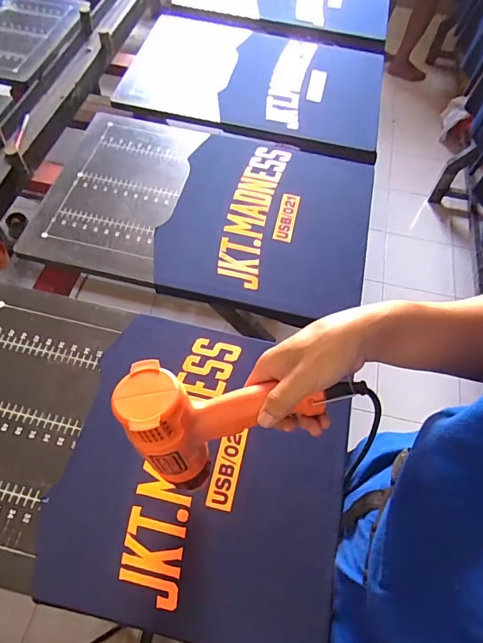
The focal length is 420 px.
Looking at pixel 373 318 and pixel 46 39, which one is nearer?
pixel 373 318

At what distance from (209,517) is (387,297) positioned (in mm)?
1562

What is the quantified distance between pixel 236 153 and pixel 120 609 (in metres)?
0.826

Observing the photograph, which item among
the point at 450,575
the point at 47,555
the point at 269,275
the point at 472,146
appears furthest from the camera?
the point at 472,146

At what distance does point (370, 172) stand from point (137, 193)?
484mm

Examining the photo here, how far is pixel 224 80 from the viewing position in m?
1.288

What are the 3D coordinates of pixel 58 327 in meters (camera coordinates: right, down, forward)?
(-0.289, 0.015, 0.654)

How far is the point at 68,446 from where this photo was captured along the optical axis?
21.69 inches

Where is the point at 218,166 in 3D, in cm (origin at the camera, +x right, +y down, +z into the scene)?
(-5.1, -31.1, 89.8)

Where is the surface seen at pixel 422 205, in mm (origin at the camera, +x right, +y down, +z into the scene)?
(923, -576, 2258)

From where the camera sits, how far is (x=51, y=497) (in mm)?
515

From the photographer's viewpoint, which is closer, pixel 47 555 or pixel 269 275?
pixel 47 555

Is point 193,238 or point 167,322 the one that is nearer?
point 167,322

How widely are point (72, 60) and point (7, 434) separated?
36.82 inches

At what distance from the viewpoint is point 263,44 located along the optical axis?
1.150 m

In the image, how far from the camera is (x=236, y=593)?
0.475 metres

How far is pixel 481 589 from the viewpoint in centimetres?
28.2

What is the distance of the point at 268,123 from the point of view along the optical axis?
1.000 metres

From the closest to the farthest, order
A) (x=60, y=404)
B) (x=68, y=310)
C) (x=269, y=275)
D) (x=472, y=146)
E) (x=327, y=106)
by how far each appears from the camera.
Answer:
1. (x=60, y=404)
2. (x=68, y=310)
3. (x=269, y=275)
4. (x=327, y=106)
5. (x=472, y=146)

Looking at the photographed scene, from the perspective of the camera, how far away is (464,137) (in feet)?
8.050

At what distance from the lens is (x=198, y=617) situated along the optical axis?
0.459 meters

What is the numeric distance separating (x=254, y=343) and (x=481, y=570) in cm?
43.0

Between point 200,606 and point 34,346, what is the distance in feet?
1.403
